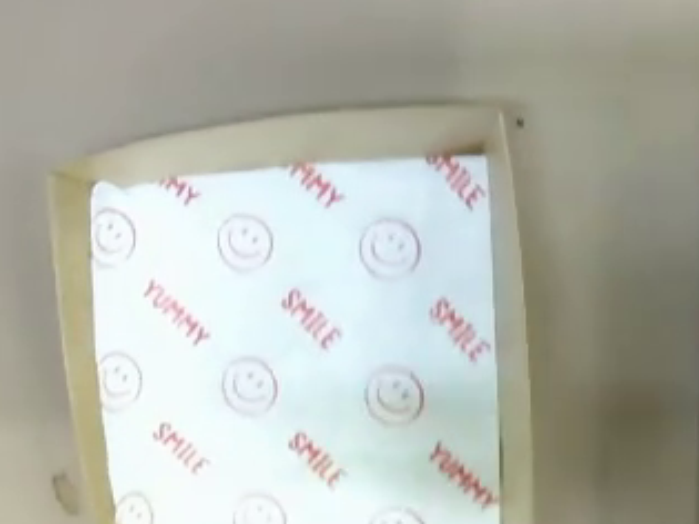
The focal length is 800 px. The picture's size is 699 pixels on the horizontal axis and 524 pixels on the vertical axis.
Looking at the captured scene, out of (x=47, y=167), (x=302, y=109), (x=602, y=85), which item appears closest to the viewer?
(x=602, y=85)

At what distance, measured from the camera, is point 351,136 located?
0.235 meters

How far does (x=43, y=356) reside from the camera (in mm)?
268

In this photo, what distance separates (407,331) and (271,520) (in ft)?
0.254

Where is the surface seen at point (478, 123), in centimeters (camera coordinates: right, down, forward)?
(3.6, -4.0, 22.7)

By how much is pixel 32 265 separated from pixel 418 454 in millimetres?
146

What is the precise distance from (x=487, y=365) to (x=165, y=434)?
107 mm

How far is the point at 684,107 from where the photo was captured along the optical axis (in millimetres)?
213

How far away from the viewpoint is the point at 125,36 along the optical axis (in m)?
0.252

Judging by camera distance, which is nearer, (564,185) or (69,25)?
(564,185)

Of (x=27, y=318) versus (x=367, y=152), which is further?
(x=27, y=318)

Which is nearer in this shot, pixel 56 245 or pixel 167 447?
pixel 56 245

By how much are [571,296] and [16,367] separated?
191mm

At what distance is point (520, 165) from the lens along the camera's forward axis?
8.87 inches

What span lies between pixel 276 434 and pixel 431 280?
0.228ft

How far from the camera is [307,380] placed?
9.66 inches

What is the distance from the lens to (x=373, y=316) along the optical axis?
0.239m

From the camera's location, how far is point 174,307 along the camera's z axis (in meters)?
0.253

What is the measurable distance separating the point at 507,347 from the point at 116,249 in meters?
0.127

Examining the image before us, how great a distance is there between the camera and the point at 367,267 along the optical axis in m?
0.238

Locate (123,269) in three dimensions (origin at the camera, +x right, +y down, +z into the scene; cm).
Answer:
(-7.3, 0.1, 25.4)

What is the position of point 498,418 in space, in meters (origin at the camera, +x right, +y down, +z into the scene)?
(0.044, 0.046, 0.232)

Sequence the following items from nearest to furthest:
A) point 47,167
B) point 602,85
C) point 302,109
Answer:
point 602,85, point 302,109, point 47,167
